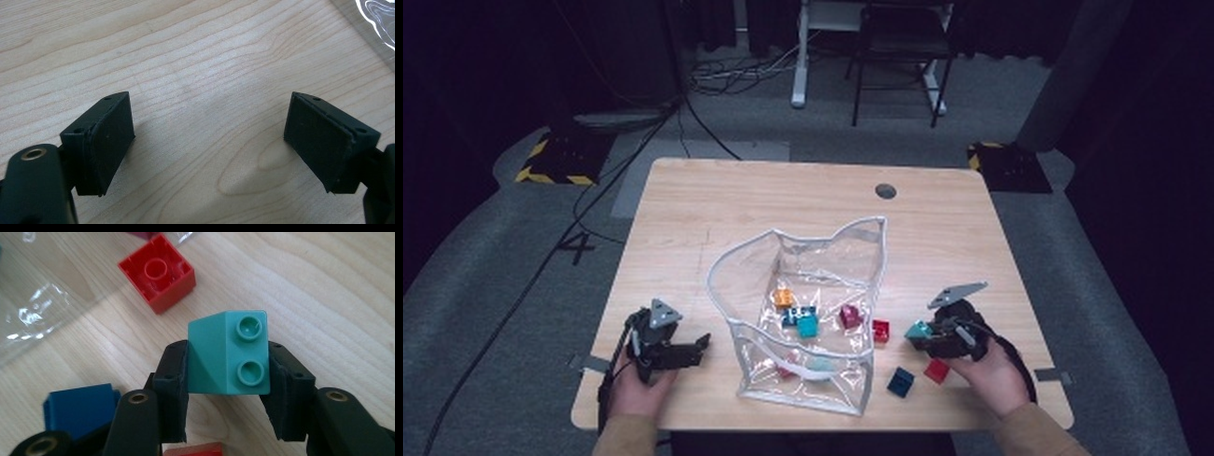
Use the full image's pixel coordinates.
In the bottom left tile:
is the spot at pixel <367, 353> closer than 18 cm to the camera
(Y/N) Y
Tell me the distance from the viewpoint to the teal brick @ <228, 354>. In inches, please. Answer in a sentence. Along the camera's viewing axis, the teal brick @ <228, 354> is 2.9 in out.
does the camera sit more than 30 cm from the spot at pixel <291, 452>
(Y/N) N
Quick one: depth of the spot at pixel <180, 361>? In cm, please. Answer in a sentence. The spot at pixel <180, 361> has a depth from the camera of 8.1 cm.
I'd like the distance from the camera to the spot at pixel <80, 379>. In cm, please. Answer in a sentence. The spot at pixel <80, 379> appears at a camera distance of 14.0 cm.
